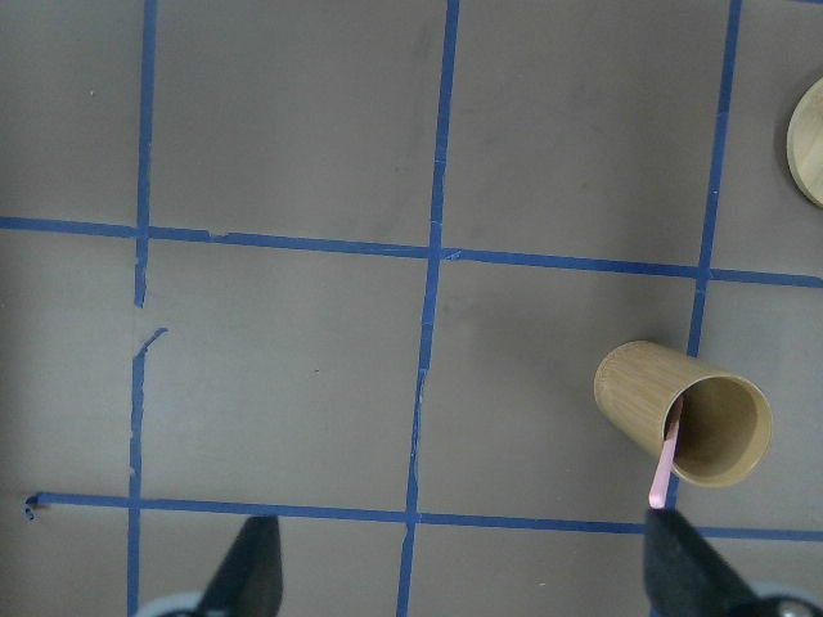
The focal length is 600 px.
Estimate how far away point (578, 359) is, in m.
0.524
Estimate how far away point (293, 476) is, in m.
0.526
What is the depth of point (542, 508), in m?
0.539
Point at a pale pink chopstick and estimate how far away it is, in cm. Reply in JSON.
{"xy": [666, 456], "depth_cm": 37.9}
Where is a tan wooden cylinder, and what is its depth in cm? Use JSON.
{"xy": [641, 378], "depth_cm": 45.0}
